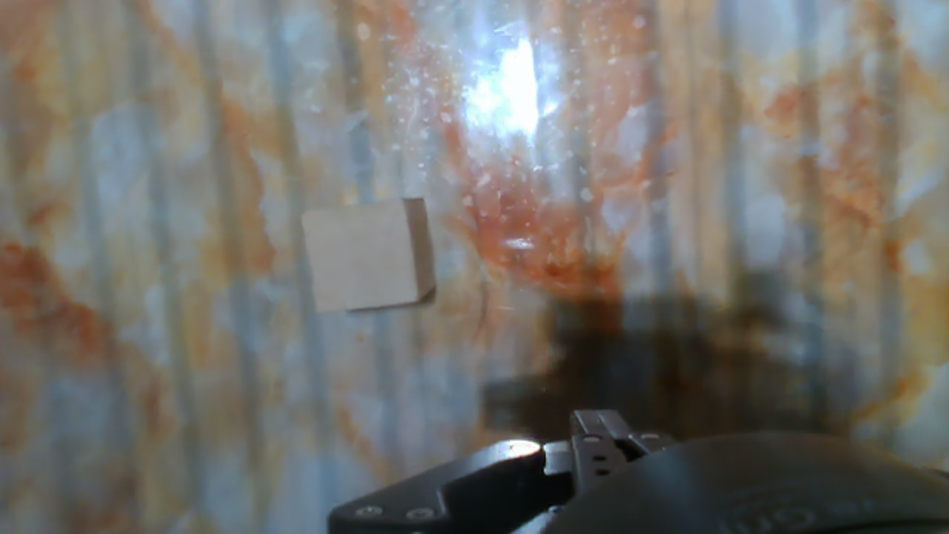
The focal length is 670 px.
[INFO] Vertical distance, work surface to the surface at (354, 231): 0.060 m
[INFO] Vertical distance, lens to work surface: 0.422 m
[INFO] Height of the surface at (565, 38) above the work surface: 0.000 m
